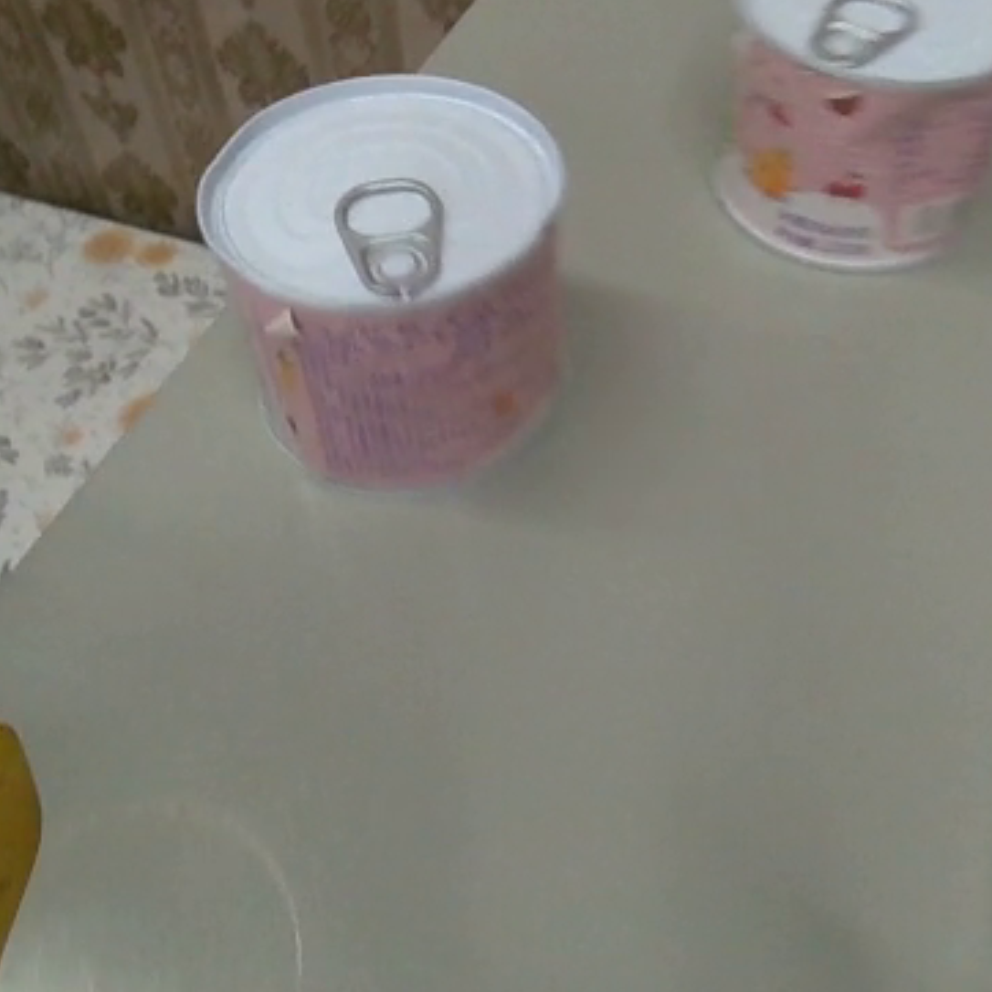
1. Would a 20 centimeters advance of the TCP along its approach vector fall short of the pink-labelled can located at column 376, row 212? True or false?
False.
2. Robot, how far up or down in your own frame do you need to shift to line up with the pink-labelled can located at column 376, row 212 (centimeters)?
0.7 centimeters up.
3. Please report the left/right offset of the pink-labelled can located at column 376, row 212 from the gripper. Give it in centimeters.
3.6 centimeters to the left.
